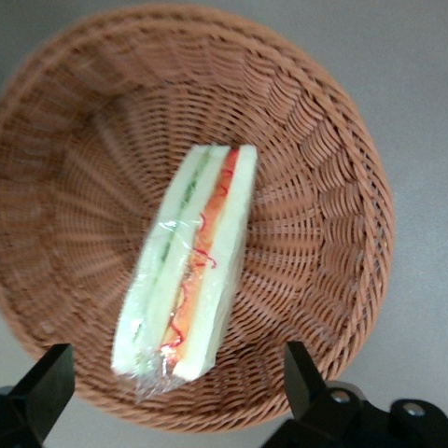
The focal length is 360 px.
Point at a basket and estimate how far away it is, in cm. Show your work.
Location: (324, 187)
Endpoints: (14, 78), (353, 357)
Span in the image = √((353 - 14)² + (357 - 78)²) = 439 px
Physical span ≈ 28.3 cm
Distance = focal length × physical span / span in the image = 360 × 28.3 / 439 = 23.2 cm
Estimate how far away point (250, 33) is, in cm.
20.2
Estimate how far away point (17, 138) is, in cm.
25.3
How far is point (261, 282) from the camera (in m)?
0.28
